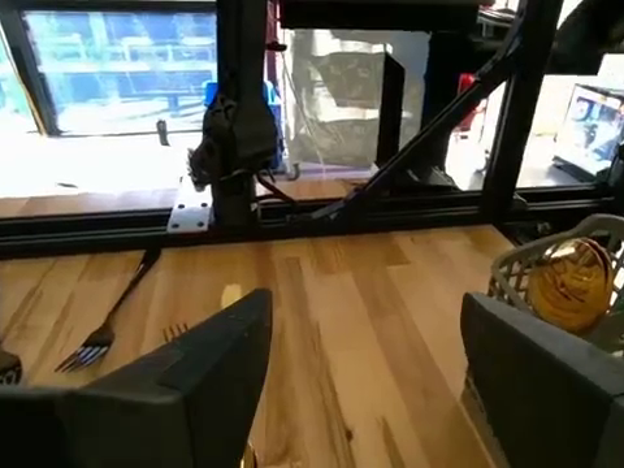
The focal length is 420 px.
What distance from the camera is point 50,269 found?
1.678 feet

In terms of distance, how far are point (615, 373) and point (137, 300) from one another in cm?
46.8

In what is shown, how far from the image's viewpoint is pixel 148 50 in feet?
9.355

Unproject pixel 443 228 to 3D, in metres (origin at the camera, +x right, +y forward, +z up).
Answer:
(0.194, 0.608, 0.009)

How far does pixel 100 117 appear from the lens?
3035 millimetres

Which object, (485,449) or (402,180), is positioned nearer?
(485,449)

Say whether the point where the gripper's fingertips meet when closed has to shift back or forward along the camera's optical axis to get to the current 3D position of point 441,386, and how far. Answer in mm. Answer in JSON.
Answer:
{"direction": "forward", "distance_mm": 255}

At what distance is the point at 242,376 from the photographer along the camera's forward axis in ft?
0.261

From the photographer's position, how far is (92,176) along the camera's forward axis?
8.293 feet

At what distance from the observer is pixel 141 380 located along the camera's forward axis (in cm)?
6.2

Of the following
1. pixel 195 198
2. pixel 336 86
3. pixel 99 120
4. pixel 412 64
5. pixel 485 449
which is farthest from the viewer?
pixel 99 120

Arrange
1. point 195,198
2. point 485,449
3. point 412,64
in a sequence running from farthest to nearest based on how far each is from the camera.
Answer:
point 412,64 > point 195,198 > point 485,449

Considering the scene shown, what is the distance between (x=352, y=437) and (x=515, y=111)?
438 mm

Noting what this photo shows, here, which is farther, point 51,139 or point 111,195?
point 51,139

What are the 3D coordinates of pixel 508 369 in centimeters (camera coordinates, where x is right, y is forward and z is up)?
(3.9, 8.0, -2.7)

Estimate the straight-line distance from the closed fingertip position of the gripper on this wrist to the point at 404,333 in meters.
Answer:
0.332

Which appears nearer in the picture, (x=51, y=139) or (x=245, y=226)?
(x=245, y=226)

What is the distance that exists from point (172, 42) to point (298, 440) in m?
3.041

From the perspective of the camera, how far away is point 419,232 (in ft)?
1.971

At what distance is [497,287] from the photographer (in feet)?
0.899

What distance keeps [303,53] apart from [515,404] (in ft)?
7.710

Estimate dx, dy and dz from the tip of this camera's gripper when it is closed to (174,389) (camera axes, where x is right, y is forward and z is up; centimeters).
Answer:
(-3.4, -5.0, -0.1)

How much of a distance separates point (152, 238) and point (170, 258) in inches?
1.54

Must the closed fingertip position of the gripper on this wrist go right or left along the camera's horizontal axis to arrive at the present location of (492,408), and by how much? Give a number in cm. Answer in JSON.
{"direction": "right", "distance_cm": 2.3}

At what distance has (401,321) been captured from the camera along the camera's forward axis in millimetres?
436

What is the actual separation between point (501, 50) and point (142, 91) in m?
2.949

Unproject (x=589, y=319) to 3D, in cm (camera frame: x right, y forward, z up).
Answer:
(16.7, 24.3, -5.1)
